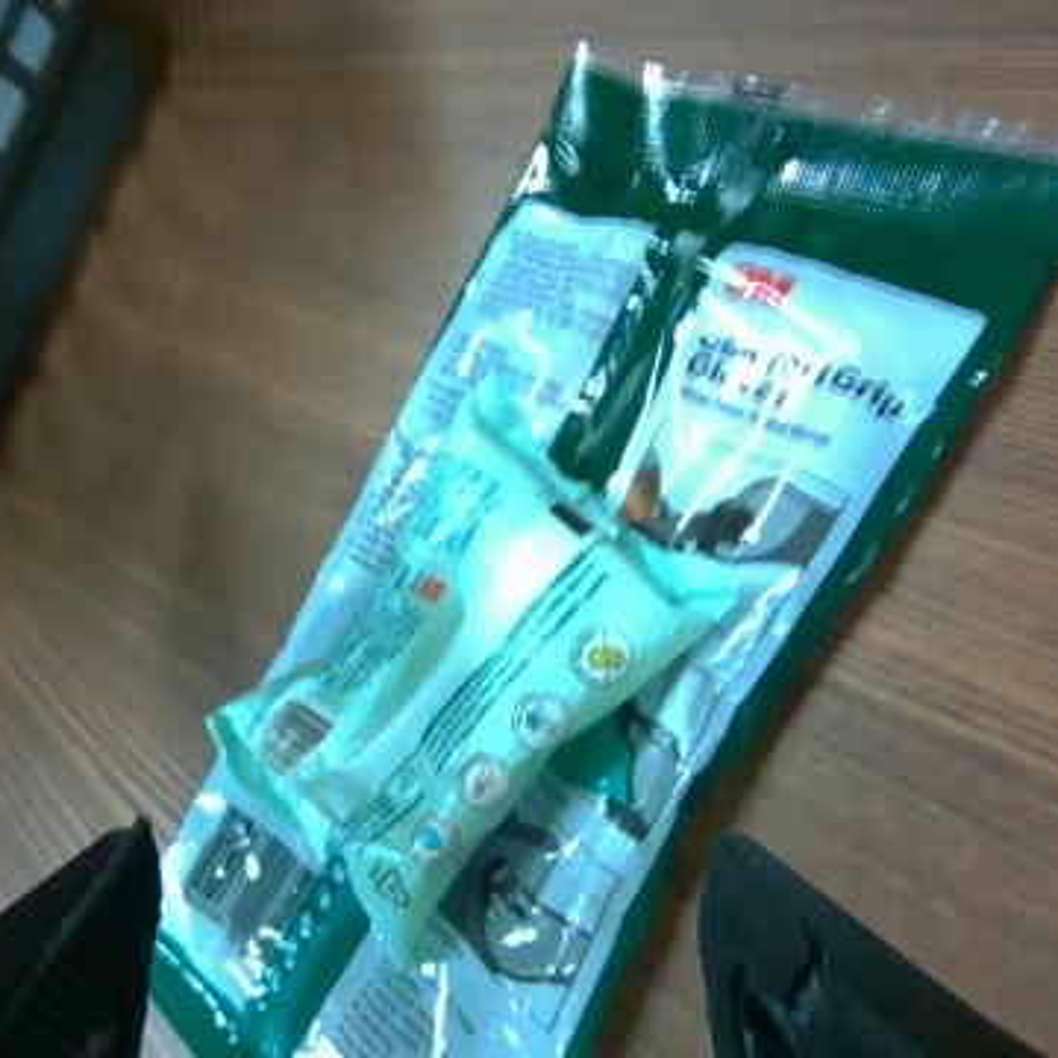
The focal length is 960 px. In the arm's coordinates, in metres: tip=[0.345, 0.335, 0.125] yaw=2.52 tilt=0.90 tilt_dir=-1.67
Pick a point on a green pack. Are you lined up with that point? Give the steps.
Green pack: at (844, 248)
Going straight down, the gripper lands at: (768, 858)
Error right in the picture: about 0.034 m
Error up in the picture: about 0.133 m
Picture right, in the arm's axes = (cos(yaw), sin(yaw)) = (cos(2.52), sin(2.52)) = (-0.813, 0.582)
Picture up, in the arm's axes = (-sin(yaw), cos(yaw)) = (-0.582, -0.813)
Move = error right * picture right + error up * picture up = 0.034 * (-0.813, 0.582) + 0.133 * (-0.582, -0.813) = (-0.105, -0.088) m
Goal = tip + move = (0.345, 0.335) + (-0.105, -0.088) = (0.240, 0.247) m
Distance to move = sqrt((-0.105)^2 + (-0.088)^2) = 0.137 m
Lined up (within 0.02 m)? 0.137 >= 0.02, so no
